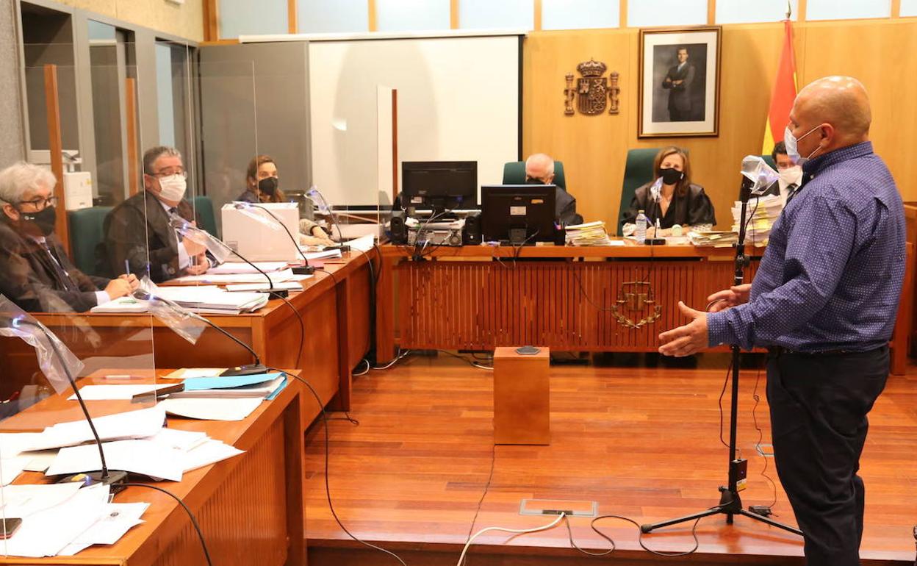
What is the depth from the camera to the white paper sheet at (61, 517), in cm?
141.0
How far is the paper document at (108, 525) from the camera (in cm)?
142.2
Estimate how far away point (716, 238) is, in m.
4.477
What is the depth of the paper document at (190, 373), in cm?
240.6
